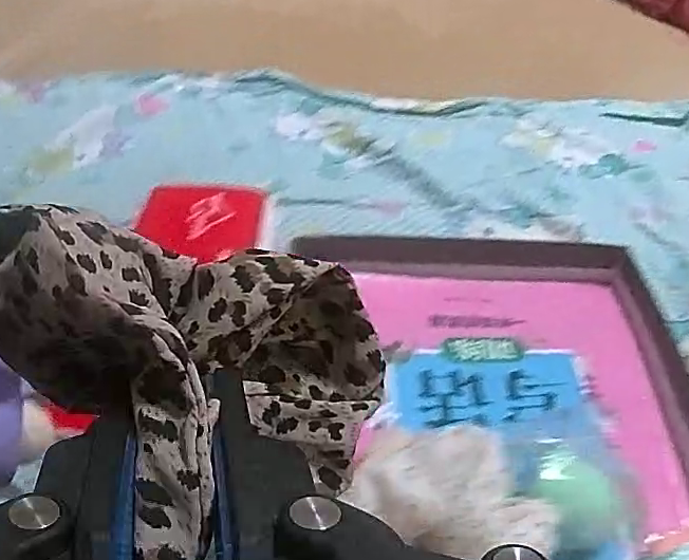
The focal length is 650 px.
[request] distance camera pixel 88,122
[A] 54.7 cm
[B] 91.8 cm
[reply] A
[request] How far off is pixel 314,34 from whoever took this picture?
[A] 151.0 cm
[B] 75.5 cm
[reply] B
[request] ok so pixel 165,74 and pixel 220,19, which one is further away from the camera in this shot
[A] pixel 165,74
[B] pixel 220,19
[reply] B
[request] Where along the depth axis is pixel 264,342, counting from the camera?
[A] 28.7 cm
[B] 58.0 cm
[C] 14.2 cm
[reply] C
